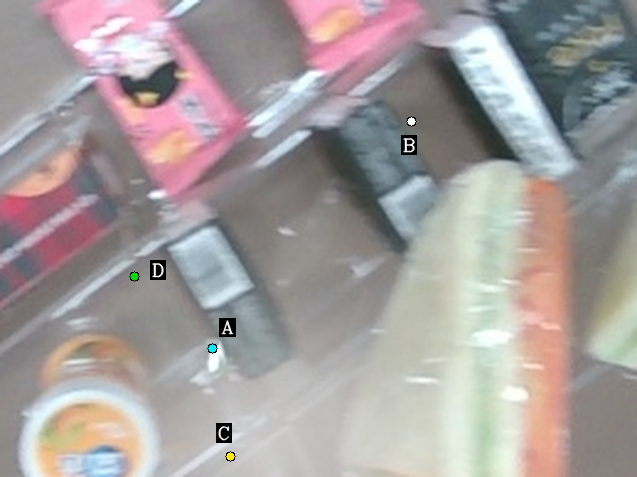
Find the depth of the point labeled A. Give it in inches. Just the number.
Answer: 20.5
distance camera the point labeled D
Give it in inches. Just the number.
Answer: 20.0
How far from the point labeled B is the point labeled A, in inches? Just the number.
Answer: 6.6
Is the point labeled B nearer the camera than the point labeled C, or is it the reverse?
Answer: point labeled B
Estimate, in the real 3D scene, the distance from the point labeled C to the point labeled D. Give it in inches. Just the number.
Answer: 4.4
